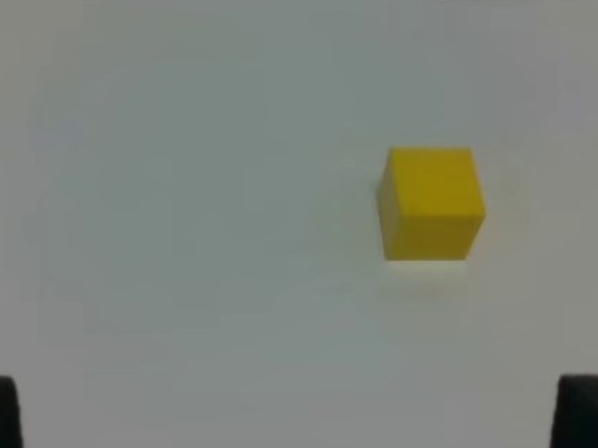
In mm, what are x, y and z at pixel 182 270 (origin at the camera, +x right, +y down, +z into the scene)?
(-53, 21, 392)

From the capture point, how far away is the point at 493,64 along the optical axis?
480 mm

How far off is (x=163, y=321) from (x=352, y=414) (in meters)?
0.090

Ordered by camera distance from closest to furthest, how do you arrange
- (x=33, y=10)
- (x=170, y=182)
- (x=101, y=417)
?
(x=101, y=417) → (x=170, y=182) → (x=33, y=10)

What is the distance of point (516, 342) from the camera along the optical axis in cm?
38.4

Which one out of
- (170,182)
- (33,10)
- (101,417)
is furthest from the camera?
(33,10)

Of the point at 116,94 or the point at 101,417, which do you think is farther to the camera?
the point at 116,94

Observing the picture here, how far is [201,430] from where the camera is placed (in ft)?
1.149

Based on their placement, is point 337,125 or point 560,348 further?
point 337,125

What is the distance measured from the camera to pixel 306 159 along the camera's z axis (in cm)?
43.3

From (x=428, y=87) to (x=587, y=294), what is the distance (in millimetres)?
139

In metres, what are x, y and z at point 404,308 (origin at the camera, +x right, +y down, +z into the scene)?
(0.047, 0.037, 0.389)

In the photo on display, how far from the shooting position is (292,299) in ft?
1.269

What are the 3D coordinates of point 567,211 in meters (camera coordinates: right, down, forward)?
(0.130, -0.006, 0.426)

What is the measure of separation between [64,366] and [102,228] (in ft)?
0.230

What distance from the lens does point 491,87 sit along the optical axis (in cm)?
47.0

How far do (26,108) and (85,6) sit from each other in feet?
0.270

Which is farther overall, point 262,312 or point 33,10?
point 33,10

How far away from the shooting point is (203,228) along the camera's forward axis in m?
0.405

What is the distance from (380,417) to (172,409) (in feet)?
0.279

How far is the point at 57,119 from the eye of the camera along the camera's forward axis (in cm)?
43.7

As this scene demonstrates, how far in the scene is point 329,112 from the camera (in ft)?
1.484
